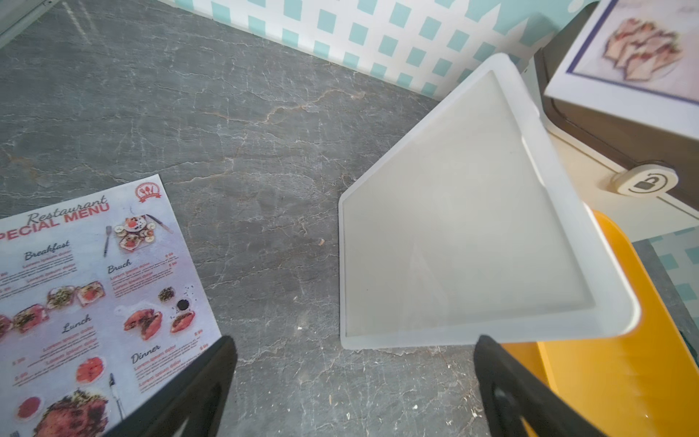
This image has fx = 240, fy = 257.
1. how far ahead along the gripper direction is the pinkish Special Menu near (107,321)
3 in
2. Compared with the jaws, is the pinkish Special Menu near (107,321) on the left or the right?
Left
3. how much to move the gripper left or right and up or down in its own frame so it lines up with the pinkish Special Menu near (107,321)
Left 8 in, down 3 in
